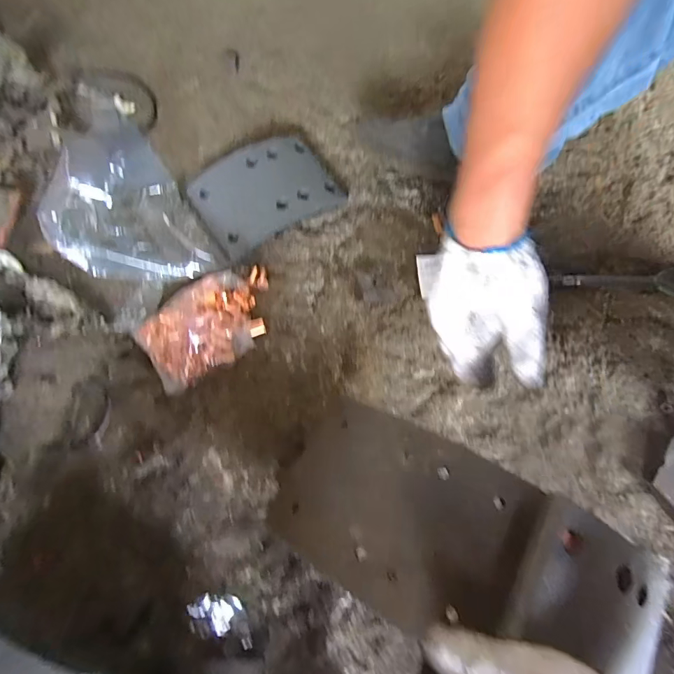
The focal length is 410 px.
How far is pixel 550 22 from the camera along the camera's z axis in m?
0.255

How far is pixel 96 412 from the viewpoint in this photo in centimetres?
46.6

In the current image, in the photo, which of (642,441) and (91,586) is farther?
(642,441)

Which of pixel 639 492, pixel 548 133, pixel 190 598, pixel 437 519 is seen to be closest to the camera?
pixel 548 133

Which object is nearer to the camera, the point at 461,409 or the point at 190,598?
the point at 190,598

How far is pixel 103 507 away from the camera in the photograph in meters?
0.440

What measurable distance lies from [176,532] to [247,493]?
0.274 feet

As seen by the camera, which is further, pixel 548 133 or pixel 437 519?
pixel 437 519

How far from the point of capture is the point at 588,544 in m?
0.278

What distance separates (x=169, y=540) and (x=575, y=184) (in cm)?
70.9

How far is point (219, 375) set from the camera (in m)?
0.478

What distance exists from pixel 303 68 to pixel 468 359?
60.5 cm

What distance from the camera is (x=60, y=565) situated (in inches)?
16.42

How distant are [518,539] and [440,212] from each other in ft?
1.412

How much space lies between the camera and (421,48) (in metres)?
0.716

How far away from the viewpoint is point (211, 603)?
399 mm

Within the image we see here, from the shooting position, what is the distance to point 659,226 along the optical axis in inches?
22.99

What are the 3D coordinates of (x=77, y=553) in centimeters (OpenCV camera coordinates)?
(-26.8, 22.4, 42.3)

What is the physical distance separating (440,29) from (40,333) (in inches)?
31.18

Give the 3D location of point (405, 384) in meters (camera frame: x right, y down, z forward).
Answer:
(0.081, 0.056, 0.481)

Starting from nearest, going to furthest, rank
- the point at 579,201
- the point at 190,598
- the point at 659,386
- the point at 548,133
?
the point at 548,133 → the point at 190,598 → the point at 659,386 → the point at 579,201

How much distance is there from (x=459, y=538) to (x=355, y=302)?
299 millimetres

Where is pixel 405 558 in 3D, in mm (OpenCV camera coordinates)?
(48, 154, 283)
